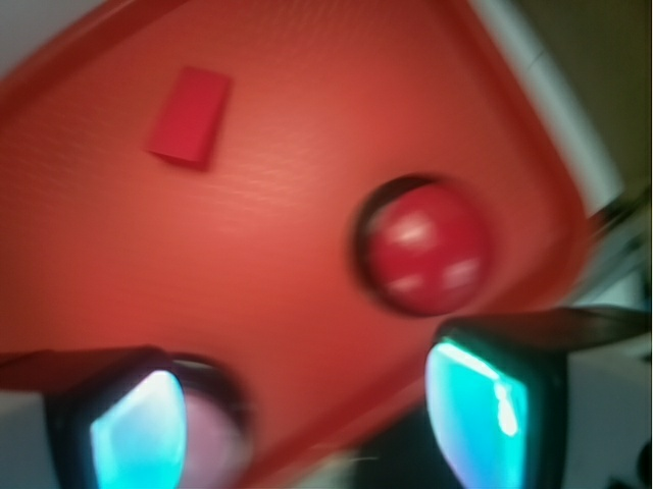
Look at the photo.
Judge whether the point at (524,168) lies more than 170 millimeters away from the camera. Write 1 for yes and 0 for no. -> 1
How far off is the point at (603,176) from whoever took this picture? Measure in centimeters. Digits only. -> 22.4
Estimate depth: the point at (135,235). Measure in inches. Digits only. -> 7.8
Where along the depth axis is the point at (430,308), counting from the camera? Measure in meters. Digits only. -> 0.188
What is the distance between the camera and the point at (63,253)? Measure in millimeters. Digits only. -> 196
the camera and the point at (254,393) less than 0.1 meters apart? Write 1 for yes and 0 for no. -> 0
